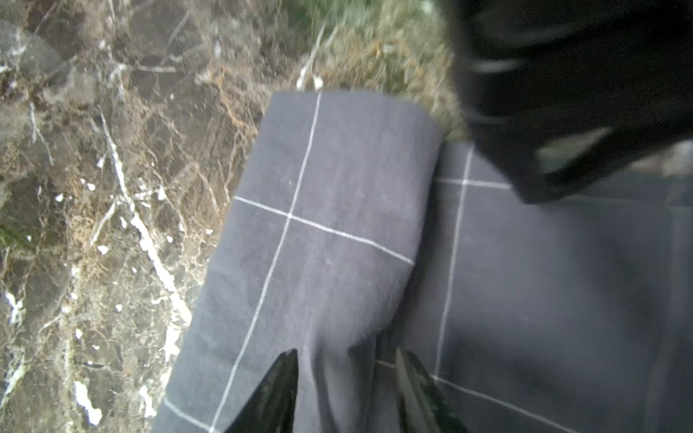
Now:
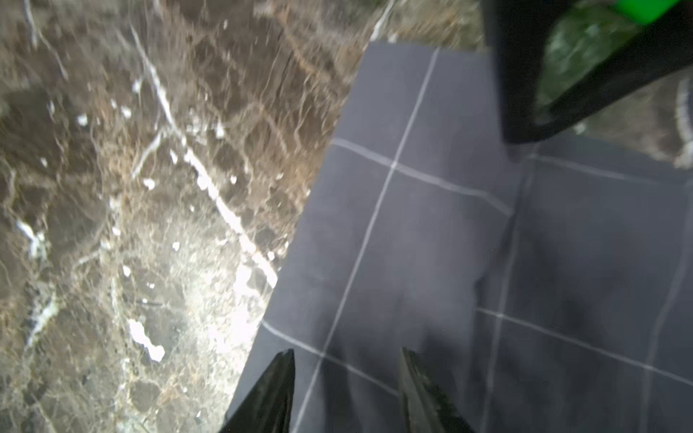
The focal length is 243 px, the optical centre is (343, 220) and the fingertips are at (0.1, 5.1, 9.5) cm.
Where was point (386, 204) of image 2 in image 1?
[281, 258]
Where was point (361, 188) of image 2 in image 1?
[259, 243]
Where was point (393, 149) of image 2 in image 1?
[288, 201]
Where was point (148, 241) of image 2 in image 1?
[97, 304]
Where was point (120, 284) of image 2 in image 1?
[72, 346]
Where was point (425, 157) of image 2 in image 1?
[317, 207]
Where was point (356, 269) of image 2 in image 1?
[251, 331]
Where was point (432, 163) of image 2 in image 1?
[324, 212]
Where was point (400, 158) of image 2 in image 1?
[294, 209]
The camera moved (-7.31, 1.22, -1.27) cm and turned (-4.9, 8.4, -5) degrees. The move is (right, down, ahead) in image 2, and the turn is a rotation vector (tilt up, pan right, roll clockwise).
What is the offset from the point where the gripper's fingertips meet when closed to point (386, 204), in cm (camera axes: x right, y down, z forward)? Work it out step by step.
Same point in image 1: (281, 258)
Lens distortion: small
With the camera's turn undone = (281, 258) rotated by (4.9, -8.4, 5) degrees = (240, 231)
Shift in x = 240 - 386 = -146 px
Pixels from centre = 240 - 343 = -103 px
Depth = (focal length × move right - pixels from centre × move ahead) / shift = (243 × (-7.31) - (-103) × (-1.27)) / (-146) = (-1776.33 - 130.81) / (-146) = -1907.14 / (-146) = 13.1 cm
Right of the camera = (x - centre x) × depth / focal length = (386 - 343) × 13.1 / 243 = 2.3 cm
Down from the camera = (y - centre y) × depth / focal length = (204 - 220) × 13.1 / 243 = -0.9 cm
From the fingertips = (right, down, depth) - fingertips = (2.3, -0.9, 13.1) - (0.1, 5.1, 9.5) = (2.2, -6.0, 3.6) cm
Between the fingers? no
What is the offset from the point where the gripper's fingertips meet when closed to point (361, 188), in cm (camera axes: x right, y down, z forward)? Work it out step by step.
Same point in image 1: (259, 243)
Lens distortion: small
With the camera's turn undone = (259, 243) rotated by (4.9, -8.4, 5) degrees = (216, 213)
Shift in x = 216 - 361 = -145 px
Pixels from centre = 216 - 343 = -127 px
Depth = (focal length × move right - pixels from centre × move ahead) / shift = (243 × (-7.31) - (-127) × (-1.27)) / (-145) = (-1776.33 - 161.29) / (-145) = -1937.62 / (-145) = 13.4 cm
Right of the camera = (x - centre x) × depth / focal length = (361 - 343) × 13.4 / 243 = 1.0 cm
Down from the camera = (y - centre y) × depth / focal length = (188 - 220) × 13.4 / 243 = -1.8 cm
From the fingertips = (right, down, depth) - fingertips = (1.0, -1.8, 13.4) - (0.1, 5.1, 9.5) = (0.9, -6.9, 3.9) cm
Between the fingers? no
